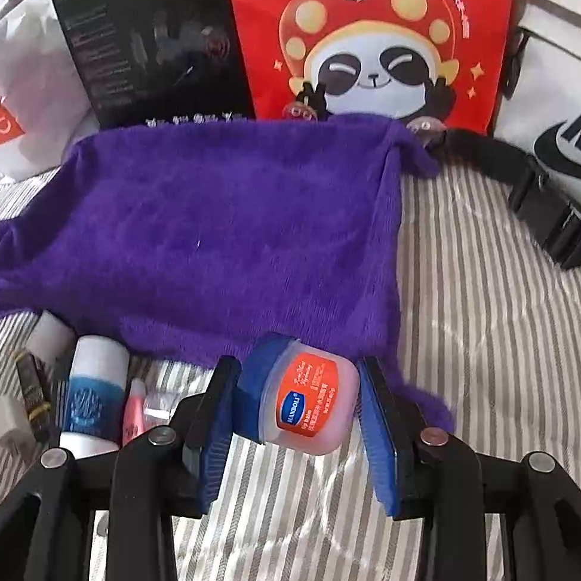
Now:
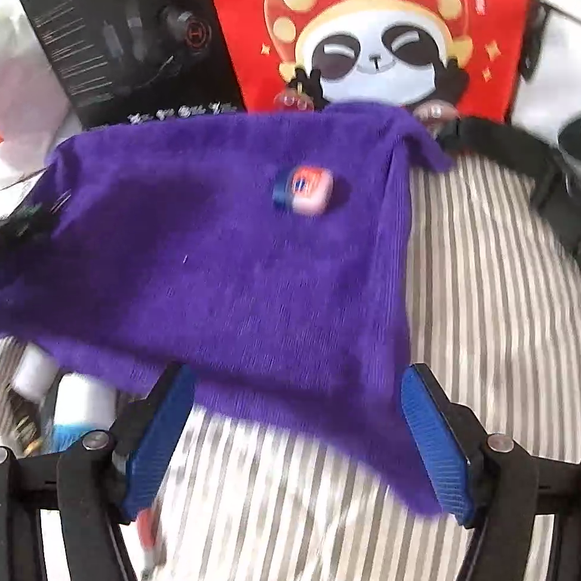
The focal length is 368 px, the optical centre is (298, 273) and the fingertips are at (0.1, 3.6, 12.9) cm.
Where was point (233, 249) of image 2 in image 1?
[244, 233]
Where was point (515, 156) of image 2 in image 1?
[495, 164]
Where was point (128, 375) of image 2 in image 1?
[143, 339]
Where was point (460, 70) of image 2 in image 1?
[447, 87]
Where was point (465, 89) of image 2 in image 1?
[452, 105]
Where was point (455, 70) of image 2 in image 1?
[443, 87]
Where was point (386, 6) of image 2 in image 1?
[385, 30]
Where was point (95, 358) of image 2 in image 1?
[112, 325]
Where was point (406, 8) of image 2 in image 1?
[402, 32]
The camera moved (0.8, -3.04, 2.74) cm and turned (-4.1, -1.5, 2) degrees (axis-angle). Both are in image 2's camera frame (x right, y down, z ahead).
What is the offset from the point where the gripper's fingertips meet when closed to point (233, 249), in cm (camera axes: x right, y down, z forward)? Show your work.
Same point in image 1: (244, 233)
Lens distortion: small
Corrected for the turn = (244, 233) rotated by (4.1, 1.5, -2) degrees = (251, 208)
Disparity in y = 208 - 249 = -41 px
Pixels from centre = 208 - 273 = -65 px
Depth = (focal length * move down - pixels from centre * move ahead) / disparity = (368 * (-3.04) - (-65) * 2.74) / (-41) = (-1118.72 - (-178.1)) / (-41) = -940.62 / (-41) = 22.9 cm
Right of the camera = (x - centre x) * depth / focal length = (233 - 298) * 22.9 / 368 = -4.0 cm
Down from the camera = (y - centre y) * depth / focal length = (249 - 273) * 22.9 / 368 = -1.5 cm
Offset = (right, down, depth) - fingertips = (-4.0, -1.5, 22.9) - (0.1, 3.6, 12.9) = (-4.1, -5.1, 10.0) cm
Is that point where the fingertips would close? no
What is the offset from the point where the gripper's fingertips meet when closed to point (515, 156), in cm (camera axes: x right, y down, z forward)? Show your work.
Same point in image 1: (495, 164)
Lens distortion: noticeable, but triangulation still works here
Corrected for the turn = (495, 164) rotated by (4.1, 1.5, -2) degrees = (508, 125)
Disparity in y = 125 - 156 = -31 px
Pixels from centre = 125 - 273 = -148 px
Depth = (focal length * move down - pixels from centre * move ahead) / disparity = (368 * (-3.04) - (-148) * 2.74) / (-31) = (-1118.72 - (-405.52)) / (-31) = -713.2 / (-31) = 23.0 cm
Right of the camera: about 16.1 cm
Down from the camera: about -8.8 cm
Offset = (right, down, depth) - fingertips = (16.1, -8.8, 23.0) - (0.1, 3.6, 12.9) = (16.0, -12.4, 10.1) cm
Is that point where the fingertips would close? no
